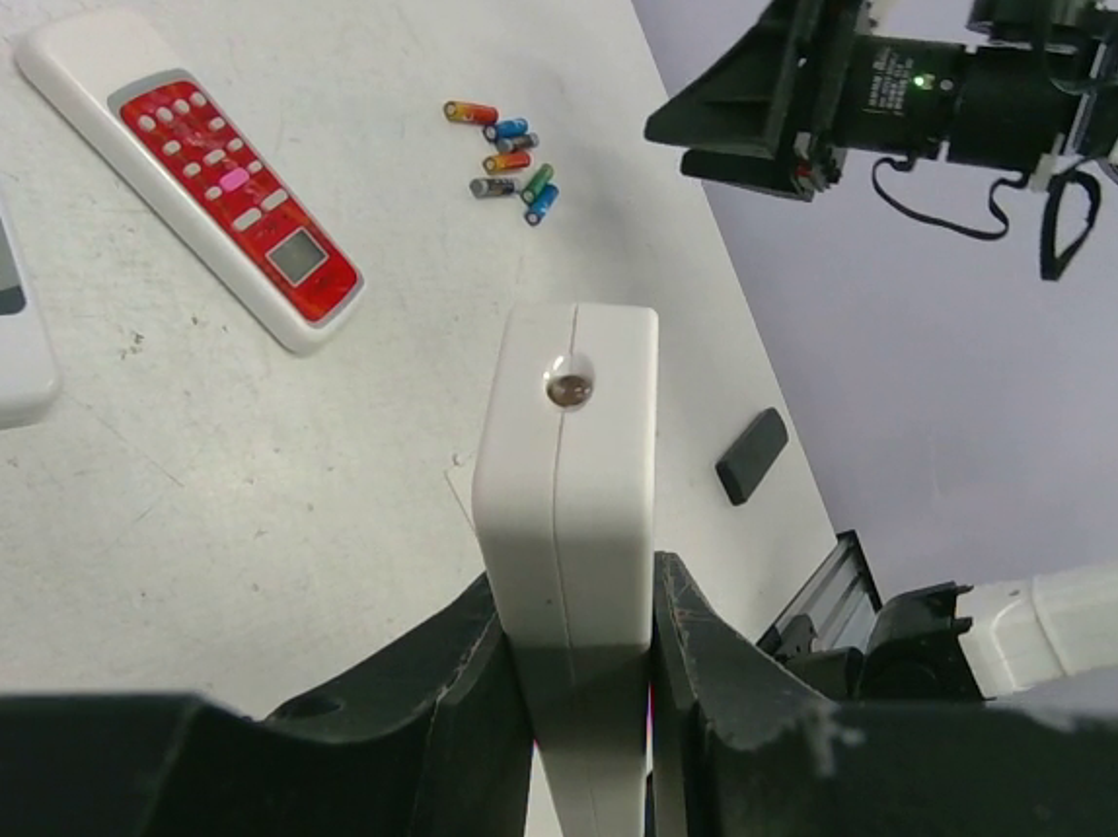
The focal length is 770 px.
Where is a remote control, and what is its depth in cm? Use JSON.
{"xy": [569, 487], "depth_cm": 8.0}
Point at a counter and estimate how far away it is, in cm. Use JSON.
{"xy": [293, 448], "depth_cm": 29.7}
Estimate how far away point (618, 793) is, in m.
0.146
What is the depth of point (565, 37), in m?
0.622
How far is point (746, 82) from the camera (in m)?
0.400
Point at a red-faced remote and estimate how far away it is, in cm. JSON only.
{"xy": [236, 183], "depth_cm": 28.9}
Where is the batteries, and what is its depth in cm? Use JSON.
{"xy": [507, 166], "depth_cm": 47.1}
